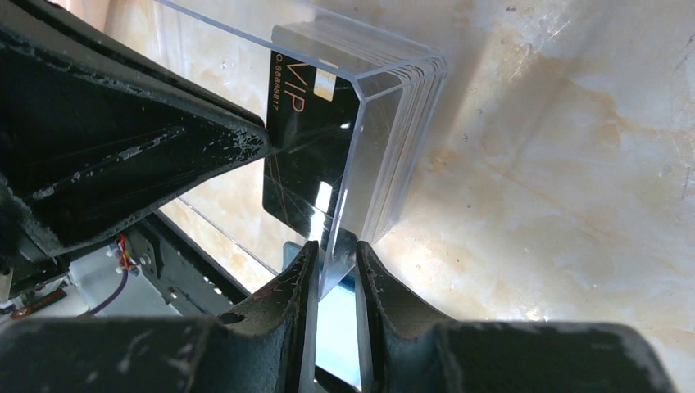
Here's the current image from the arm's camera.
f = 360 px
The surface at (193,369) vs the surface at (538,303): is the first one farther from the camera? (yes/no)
no
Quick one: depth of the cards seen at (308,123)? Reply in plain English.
The cards seen at (308,123) has a depth from the camera of 12.9 cm.
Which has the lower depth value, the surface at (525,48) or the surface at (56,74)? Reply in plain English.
The surface at (525,48) and the surface at (56,74) differ in depth, and the closer of them is the surface at (56,74).
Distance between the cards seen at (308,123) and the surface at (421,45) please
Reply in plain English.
Between the cards seen at (308,123) and the surface at (421,45), the distance is 5.5 cm.
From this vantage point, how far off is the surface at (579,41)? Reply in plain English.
From where the picture was taken, the surface at (579,41) is about 10.9 cm away.
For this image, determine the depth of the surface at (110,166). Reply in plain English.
The surface at (110,166) appears at a camera distance of 10.8 cm.
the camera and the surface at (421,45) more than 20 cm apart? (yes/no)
no
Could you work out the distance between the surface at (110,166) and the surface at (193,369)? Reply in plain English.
The 3D distance between the surface at (110,166) and the surface at (193,369) comes to 10.2 cm.
